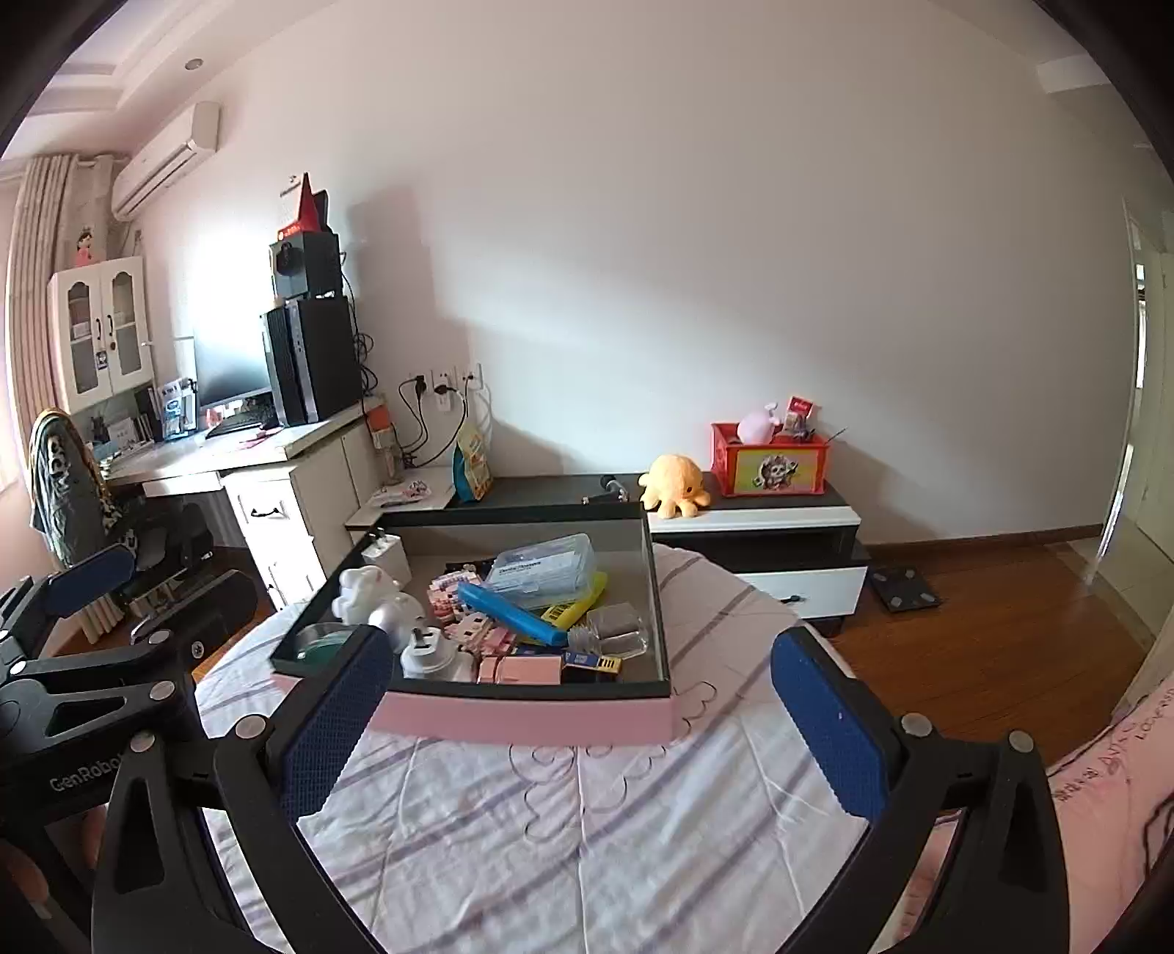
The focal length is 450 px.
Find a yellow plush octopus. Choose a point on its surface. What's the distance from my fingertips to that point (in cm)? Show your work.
Where the fingertips would meet: at (582, 626), depth ≈ 12.9 cm
Yellow plush octopus: at (672, 481), depth ≈ 116.8 cm
Forward = object depth - fingertip depth = 116.8 - 12.9 = 103.9 cm
Right of the fingertips ≈ 24.4 cm
Down from the fingertips ≈ -9.0 cm
Total distance = √(forward² + right² + down²) = √(103.9² + 24.4² + (-9.0)²) = 107.1 cm
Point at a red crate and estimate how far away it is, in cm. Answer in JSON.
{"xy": [771, 458], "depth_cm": 119.4}
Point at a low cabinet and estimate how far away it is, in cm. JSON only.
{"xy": [756, 514], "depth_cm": 114.6}
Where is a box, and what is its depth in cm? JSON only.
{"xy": [529, 716], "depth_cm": 24.5}
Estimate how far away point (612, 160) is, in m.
1.07
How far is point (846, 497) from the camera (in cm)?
142.9
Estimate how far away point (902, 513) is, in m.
1.43
